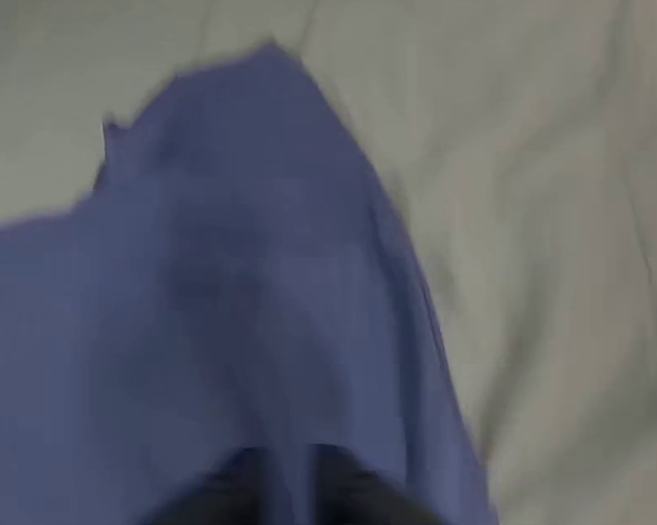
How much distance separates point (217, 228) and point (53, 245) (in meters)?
0.11

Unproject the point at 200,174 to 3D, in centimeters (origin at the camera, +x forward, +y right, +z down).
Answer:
(25.5, -7.2, -5.0)

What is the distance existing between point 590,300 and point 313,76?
0.761ft

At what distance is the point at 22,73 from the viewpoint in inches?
15.48

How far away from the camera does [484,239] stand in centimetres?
24.1

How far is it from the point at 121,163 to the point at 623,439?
324 mm

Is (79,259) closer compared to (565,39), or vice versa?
(79,259)

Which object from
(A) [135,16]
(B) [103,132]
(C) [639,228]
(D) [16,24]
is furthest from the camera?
(D) [16,24]

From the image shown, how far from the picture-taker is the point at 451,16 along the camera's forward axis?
1.143 ft

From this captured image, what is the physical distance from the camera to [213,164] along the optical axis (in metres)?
0.26

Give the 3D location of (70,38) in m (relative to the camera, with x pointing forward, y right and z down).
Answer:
(0.413, -0.269, -0.240)

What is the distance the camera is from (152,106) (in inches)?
12.37

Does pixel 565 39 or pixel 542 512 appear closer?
pixel 542 512

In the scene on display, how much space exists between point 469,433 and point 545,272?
0.302 feet

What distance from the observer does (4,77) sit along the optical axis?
39.7 centimetres

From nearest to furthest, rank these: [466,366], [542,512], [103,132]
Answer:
[542,512] → [466,366] → [103,132]

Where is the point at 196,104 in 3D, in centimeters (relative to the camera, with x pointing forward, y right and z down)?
(29.3, -8.6, -10.5)

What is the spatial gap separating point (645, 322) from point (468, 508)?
13.0cm

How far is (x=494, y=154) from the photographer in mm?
269

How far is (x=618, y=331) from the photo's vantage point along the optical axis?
20.8 centimetres

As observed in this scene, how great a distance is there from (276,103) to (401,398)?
0.19 m

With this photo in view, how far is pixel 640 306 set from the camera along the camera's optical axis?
8.39 inches

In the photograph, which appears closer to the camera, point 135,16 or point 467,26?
point 467,26
